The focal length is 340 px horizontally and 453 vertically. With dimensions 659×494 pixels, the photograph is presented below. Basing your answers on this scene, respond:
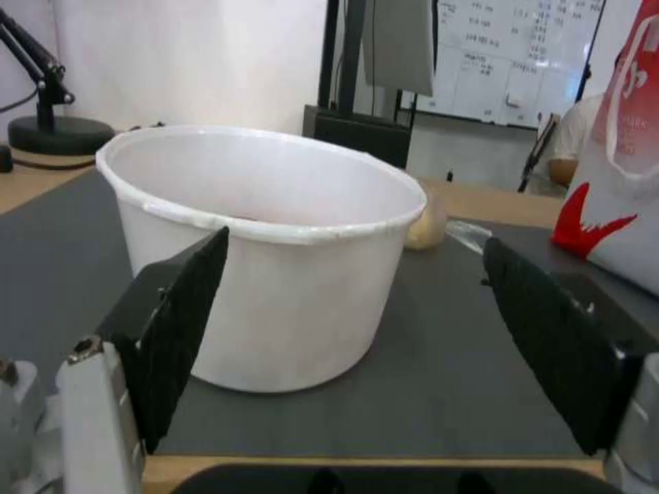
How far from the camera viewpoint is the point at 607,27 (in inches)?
109.16

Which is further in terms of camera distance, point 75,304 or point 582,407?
point 75,304

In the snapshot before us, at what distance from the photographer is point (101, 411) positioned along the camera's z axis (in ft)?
0.198

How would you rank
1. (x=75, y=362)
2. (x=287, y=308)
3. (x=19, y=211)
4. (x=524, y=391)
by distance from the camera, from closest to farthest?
(x=75, y=362), (x=287, y=308), (x=524, y=391), (x=19, y=211)

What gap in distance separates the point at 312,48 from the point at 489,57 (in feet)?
8.434

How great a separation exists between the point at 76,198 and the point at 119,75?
1.331 ft

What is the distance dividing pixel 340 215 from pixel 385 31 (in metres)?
1.704

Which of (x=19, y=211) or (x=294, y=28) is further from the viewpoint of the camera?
(x=294, y=28)

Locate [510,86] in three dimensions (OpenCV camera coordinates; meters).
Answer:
(1.543, -1.025, 2.811)

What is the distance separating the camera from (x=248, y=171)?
0.343 m

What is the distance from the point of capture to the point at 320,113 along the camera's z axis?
0.614 metres

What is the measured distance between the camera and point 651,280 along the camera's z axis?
0.406 metres

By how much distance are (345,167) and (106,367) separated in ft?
0.932

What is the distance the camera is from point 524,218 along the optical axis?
0.644 m

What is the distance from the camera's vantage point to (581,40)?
275.7cm

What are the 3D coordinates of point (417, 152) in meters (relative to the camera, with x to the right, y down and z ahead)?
(0.814, -0.658, 3.081)

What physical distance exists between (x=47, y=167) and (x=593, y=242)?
2.533 ft

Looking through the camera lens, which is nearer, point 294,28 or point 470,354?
point 470,354

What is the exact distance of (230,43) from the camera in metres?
0.702

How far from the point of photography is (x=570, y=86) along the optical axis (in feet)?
9.405

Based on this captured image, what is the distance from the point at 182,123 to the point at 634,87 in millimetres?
772

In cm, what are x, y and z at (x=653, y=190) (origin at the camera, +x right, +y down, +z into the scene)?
(38.2, -5.0, 38.8)

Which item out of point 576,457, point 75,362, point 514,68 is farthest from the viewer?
point 514,68
